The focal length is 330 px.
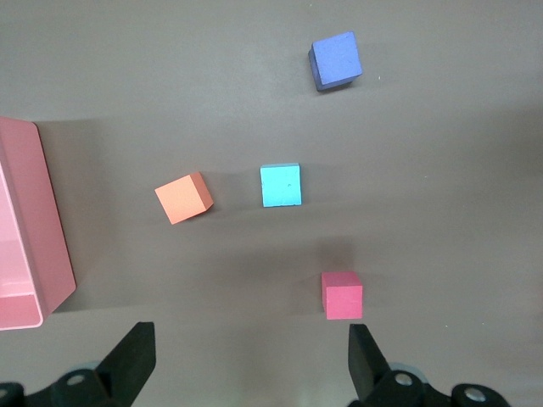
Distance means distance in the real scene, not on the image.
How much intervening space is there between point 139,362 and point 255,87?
465 millimetres

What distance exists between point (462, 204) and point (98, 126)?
2.048ft

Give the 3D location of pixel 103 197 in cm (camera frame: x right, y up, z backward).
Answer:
(-29.3, 1.6, -56.3)

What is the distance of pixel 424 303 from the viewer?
1.964 ft

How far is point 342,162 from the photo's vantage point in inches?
21.47

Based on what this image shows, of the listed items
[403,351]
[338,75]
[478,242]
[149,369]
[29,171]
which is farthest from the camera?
[403,351]

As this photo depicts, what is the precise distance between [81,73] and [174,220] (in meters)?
0.281

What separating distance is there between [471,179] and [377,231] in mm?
177

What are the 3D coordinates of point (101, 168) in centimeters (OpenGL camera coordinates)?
(-29.2, 6.6, -55.2)

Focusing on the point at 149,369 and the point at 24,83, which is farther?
the point at 24,83

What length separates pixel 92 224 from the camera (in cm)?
57.3

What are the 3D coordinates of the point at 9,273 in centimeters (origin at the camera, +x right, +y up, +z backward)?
(-47.8, -12.0, -59.0)

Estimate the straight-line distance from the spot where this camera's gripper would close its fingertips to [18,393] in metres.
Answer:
0.094

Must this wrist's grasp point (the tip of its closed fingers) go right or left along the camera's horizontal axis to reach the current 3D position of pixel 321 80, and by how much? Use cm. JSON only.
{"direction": "right", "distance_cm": 7.7}

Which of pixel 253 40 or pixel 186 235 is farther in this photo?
pixel 186 235

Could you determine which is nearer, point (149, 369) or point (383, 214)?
point (149, 369)

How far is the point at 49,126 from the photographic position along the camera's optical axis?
0.538 m

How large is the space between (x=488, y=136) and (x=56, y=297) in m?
0.757

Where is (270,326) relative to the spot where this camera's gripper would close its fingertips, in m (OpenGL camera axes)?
(0.003, -0.159, -0.447)

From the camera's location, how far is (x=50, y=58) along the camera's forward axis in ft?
1.692

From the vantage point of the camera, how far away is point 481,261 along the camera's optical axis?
0.580 meters

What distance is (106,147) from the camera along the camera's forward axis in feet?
1.787

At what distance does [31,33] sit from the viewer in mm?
508

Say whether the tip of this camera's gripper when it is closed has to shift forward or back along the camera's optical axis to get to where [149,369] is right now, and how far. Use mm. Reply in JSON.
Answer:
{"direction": "back", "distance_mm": 18}

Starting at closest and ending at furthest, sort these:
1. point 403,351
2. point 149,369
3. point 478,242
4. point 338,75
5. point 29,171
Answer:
point 149,369, point 338,75, point 29,171, point 478,242, point 403,351

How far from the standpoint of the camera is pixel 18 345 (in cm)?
62.7

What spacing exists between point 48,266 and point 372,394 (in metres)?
0.581
